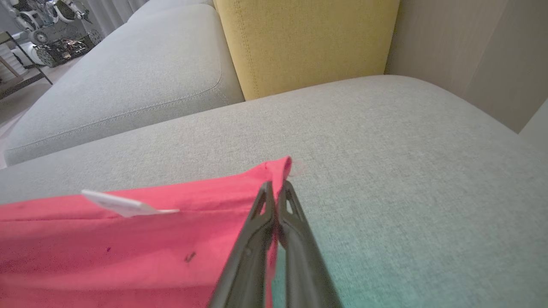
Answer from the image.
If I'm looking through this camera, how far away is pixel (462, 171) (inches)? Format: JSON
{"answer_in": 7.0}
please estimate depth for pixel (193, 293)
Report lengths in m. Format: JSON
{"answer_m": 0.125}
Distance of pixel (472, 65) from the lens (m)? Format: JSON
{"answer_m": 0.296}
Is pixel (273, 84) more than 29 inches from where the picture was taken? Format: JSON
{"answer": false}
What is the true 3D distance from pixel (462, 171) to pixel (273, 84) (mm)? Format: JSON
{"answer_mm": 328}
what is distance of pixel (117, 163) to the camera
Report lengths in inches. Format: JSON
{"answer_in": 9.5}
